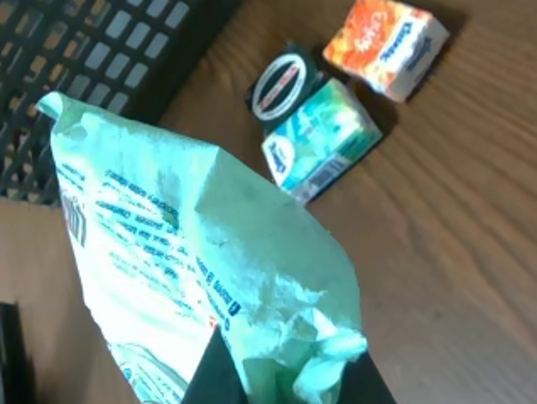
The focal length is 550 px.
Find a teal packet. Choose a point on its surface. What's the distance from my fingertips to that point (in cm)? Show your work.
Where the fingertips would meet: at (267, 357), depth: about 9.5 cm
Teal packet: at (325, 139), depth: about 35.7 cm
Forward = object depth - fingertip depth = 35.7 - 9.5 = 26.2 cm
Right of the fingertips: about 3.7 cm
Down from the fingertips: about -4.6 cm
Distance = sqrt(forward^2 + right^2 + down^2) = sqrt(26.2^2 + 3.7^2 + (-4.6)^2) = 26.9 cm
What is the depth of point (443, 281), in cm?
29.2
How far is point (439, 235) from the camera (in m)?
0.303
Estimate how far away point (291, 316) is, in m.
0.081
